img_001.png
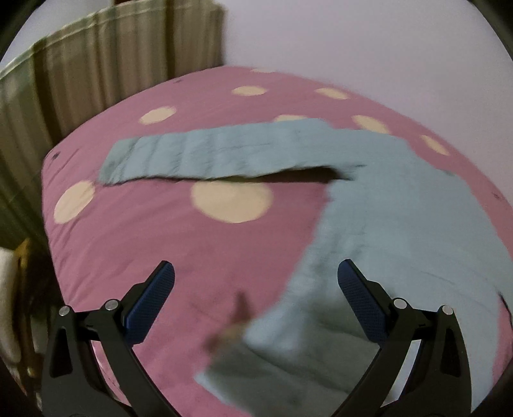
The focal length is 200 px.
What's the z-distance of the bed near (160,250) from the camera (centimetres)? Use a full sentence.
The estimated depth of the bed near (160,250) from the camera is 19.9 cm.
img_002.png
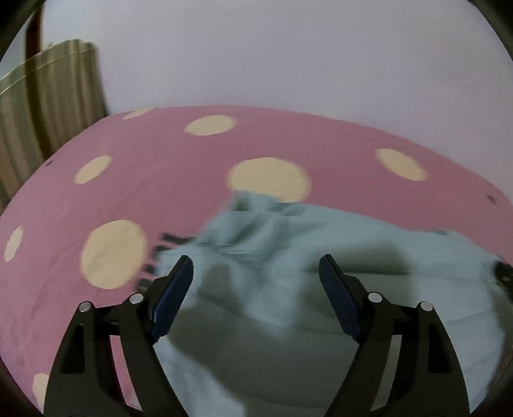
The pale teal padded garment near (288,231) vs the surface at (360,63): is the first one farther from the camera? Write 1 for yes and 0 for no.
0
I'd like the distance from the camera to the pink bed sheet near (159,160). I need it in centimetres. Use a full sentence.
The pink bed sheet near (159,160) has a depth from the camera of 31.6 cm.
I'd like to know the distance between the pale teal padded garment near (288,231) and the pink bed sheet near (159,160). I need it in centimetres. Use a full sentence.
In the real scene, the pale teal padded garment near (288,231) and the pink bed sheet near (159,160) are separated by 26.3 cm, point to point.
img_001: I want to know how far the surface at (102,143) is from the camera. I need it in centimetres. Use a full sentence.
Measured from the camera, the surface at (102,143) is 35.5 cm away.
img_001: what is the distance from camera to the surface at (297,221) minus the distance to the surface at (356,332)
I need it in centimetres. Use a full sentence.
Along the optical axis, the surface at (297,221) lies beyond the surface at (356,332) by 10.3 cm.
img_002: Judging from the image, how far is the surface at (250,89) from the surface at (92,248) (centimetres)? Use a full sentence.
Going straight from the surface at (250,89) to the surface at (92,248) covers 48.0 cm.
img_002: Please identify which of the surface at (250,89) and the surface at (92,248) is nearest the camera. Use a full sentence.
For the surface at (250,89) versus the surface at (92,248), closer to the camera is the surface at (92,248).
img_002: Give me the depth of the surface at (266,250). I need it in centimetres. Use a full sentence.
From where the picture was taken, the surface at (266,250) is about 17.6 cm away.
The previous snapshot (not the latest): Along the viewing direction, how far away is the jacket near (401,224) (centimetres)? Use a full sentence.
The depth of the jacket near (401,224) is 21.2 cm.
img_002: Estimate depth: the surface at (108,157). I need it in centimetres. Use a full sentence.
The camera depth at the surface at (108,157) is 34.5 cm.
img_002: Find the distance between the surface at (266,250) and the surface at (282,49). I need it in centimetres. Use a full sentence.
The segment joining the surface at (266,250) and the surface at (282,49) has a length of 44.0 cm.
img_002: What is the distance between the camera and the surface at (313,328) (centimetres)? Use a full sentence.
The surface at (313,328) is at a depth of 12.6 cm.
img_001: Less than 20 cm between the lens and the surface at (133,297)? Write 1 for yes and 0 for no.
1
